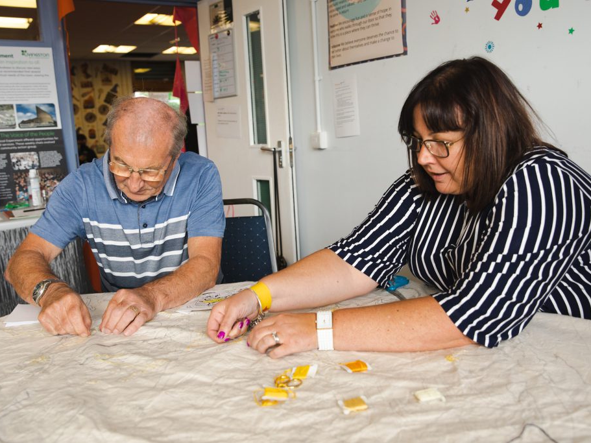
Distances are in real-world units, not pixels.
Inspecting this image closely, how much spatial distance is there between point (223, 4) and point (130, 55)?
301 inches

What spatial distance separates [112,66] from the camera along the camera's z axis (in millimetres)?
11569

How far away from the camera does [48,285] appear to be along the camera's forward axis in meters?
1.51

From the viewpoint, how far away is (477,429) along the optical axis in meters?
0.79

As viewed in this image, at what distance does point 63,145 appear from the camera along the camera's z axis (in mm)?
3824

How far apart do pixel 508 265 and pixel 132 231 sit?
1.29 metres

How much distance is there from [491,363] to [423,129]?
559mm

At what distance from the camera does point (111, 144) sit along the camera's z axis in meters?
1.72

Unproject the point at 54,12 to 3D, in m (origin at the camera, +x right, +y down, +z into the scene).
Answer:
(-1.67, -1.45, 3.74)

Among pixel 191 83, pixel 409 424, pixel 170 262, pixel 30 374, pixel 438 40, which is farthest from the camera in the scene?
pixel 191 83

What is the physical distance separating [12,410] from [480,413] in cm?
80

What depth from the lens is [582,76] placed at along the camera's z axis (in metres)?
2.23

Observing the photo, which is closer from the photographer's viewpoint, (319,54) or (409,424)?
(409,424)

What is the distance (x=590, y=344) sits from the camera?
107 cm

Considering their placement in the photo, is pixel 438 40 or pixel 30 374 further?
pixel 438 40

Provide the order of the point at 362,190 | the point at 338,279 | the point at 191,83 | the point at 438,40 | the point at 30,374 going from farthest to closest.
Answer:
the point at 191,83, the point at 362,190, the point at 438,40, the point at 338,279, the point at 30,374

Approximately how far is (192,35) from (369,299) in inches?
154

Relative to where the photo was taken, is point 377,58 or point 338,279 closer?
point 338,279

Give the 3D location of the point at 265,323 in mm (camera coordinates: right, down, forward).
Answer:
(-66, 222, 1168)

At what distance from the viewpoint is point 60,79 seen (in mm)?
3795

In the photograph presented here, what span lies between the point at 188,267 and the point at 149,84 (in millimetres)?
11099

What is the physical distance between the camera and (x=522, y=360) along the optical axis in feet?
3.35

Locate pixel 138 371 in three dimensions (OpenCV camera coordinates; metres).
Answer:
(-0.31, 0.30, 1.08)
